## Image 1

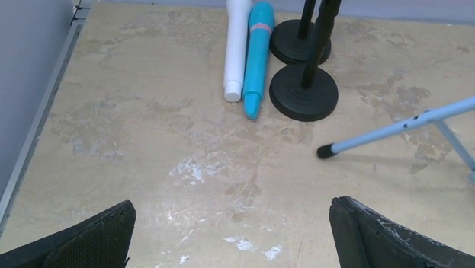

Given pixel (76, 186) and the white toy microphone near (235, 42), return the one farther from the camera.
the white toy microphone near (235, 42)
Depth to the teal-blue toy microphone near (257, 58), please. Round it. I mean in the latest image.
21 in
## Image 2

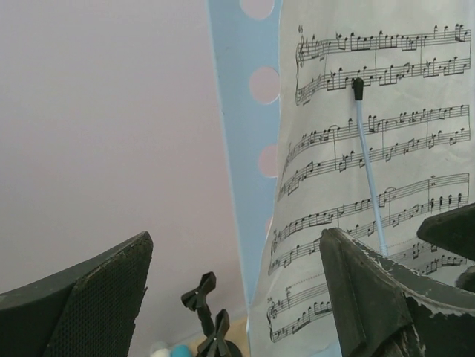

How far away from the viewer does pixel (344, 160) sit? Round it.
8 in
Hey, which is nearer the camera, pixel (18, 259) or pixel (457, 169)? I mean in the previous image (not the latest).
pixel (18, 259)
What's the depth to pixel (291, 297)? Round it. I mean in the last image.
8 in
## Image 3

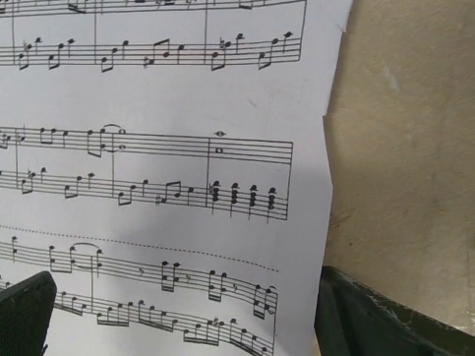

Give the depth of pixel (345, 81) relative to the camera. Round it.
6 in
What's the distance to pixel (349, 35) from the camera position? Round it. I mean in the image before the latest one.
7 in
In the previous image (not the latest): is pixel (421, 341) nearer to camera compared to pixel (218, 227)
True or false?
true
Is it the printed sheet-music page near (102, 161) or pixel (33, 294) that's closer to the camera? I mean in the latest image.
pixel (33, 294)
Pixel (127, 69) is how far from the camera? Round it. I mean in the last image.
6 in
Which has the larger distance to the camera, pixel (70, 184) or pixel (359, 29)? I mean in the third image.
pixel (70, 184)
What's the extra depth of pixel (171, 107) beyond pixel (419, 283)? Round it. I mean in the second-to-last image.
20 in
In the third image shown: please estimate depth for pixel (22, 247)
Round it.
7 in
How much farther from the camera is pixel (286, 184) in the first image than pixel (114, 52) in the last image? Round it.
11 in
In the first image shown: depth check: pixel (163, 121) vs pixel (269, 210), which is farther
pixel (163, 121)
